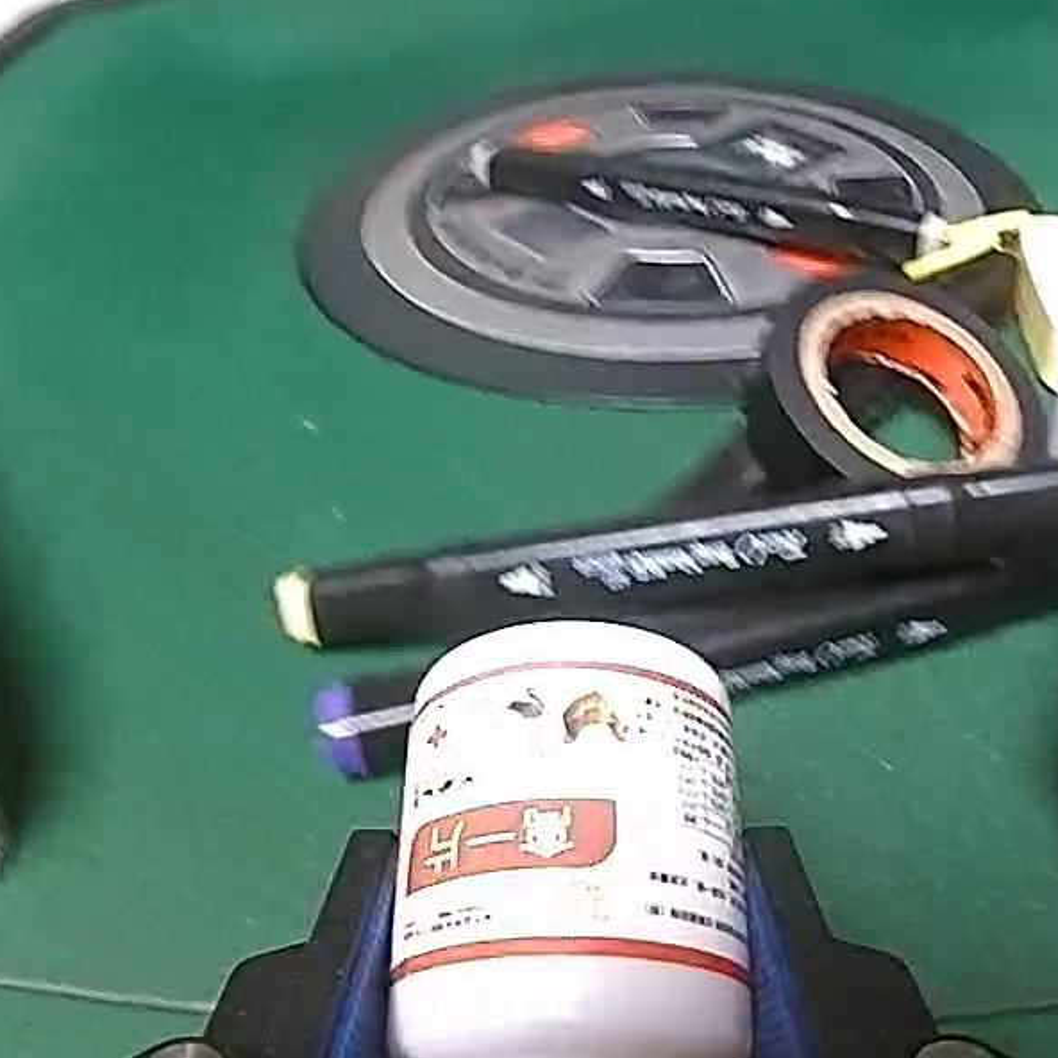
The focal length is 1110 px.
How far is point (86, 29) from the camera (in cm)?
57.9
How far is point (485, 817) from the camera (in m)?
0.102
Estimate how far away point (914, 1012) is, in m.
0.085
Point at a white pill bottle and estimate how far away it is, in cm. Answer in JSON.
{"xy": [574, 896], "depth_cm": 9.5}
